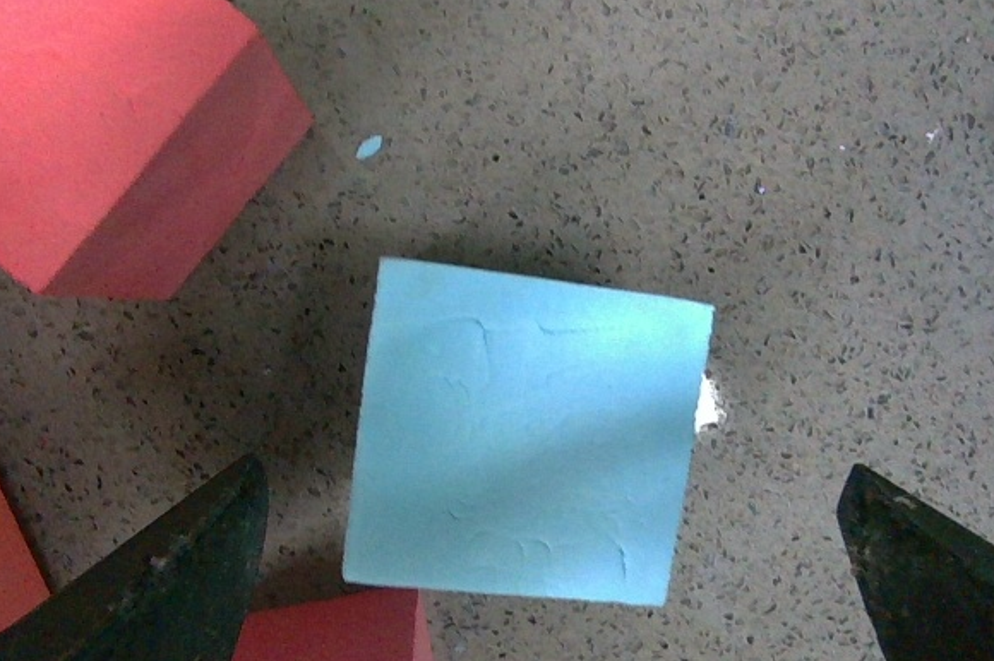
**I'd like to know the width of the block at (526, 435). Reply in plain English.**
To grasp the block at (526, 435), the gripper must open about 0.059 m.

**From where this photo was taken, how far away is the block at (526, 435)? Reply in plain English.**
The camera sees the block at (526, 435) at a depth of 0.121 m.

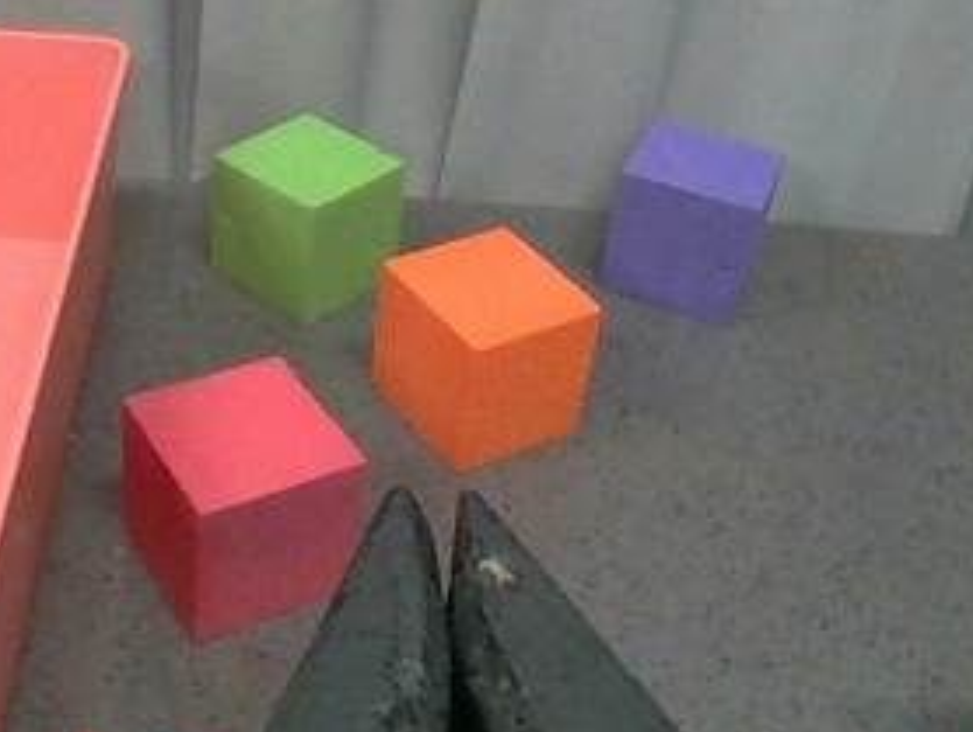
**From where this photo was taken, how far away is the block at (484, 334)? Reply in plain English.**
The camera sees the block at (484, 334) at a depth of 0.508 m.

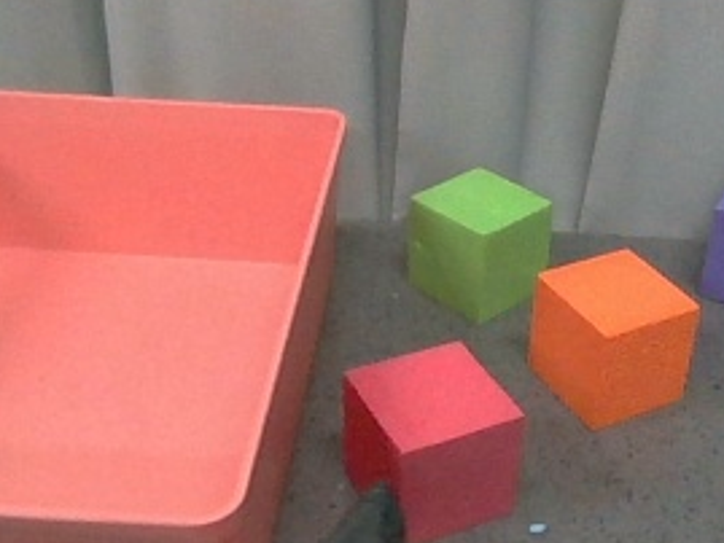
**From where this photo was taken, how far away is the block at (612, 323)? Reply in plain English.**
The camera sees the block at (612, 323) at a depth of 0.526 m.

